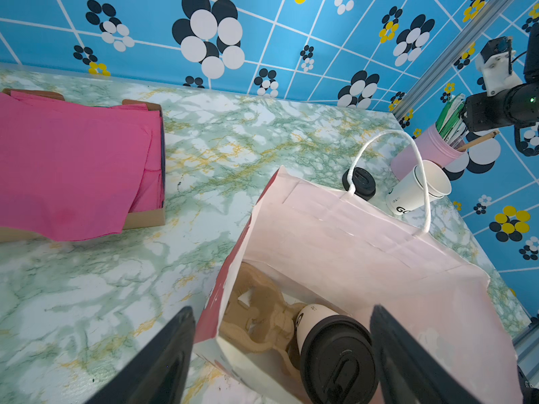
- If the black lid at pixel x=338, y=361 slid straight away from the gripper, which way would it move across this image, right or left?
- Right.
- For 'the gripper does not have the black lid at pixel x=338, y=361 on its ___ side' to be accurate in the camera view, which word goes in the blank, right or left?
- Left.
